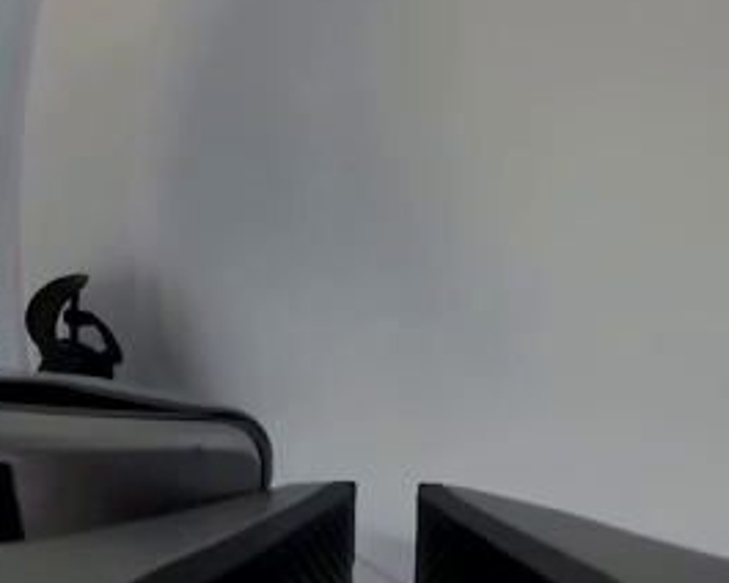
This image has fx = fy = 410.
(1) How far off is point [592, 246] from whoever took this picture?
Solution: The depth is 25 centimeters.
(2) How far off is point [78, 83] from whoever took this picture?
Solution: The depth is 93 centimeters.
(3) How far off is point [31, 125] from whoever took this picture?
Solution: The depth is 88 centimeters.
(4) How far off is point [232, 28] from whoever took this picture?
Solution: The depth is 59 centimeters.
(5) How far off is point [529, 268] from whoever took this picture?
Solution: The depth is 28 centimeters.
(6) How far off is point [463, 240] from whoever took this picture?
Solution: The depth is 32 centimeters.
